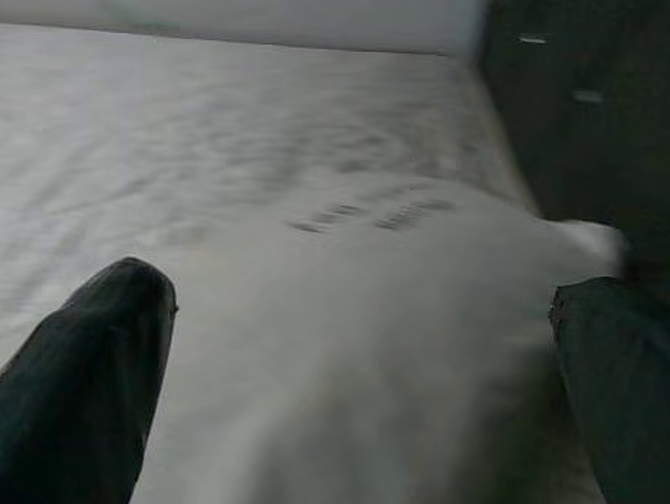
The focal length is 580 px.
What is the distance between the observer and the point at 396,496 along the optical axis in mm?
292

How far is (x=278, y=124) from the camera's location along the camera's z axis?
98.1 centimetres

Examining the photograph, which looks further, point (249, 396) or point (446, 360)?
point (446, 360)

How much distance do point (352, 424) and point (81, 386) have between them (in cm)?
25.4

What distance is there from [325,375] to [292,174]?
562 millimetres

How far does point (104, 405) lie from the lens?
0.232 feet

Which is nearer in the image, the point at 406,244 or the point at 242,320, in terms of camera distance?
the point at 242,320

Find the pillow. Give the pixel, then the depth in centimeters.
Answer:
(363, 389), 32.0 centimeters

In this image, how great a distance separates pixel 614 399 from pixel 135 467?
0.228 ft

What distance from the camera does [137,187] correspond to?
0.791 meters

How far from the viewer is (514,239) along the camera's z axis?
47.3 cm

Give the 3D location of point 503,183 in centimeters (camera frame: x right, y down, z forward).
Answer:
(24.4, -9.8, 86.0)

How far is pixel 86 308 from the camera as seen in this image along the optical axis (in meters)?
0.077

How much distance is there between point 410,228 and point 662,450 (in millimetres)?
377

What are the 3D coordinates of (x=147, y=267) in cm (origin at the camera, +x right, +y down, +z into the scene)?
(-3.1, 0.3, 9.7)

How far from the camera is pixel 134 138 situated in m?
0.906

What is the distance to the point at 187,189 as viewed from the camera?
797 mm

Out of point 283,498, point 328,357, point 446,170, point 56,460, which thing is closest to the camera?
point 56,460
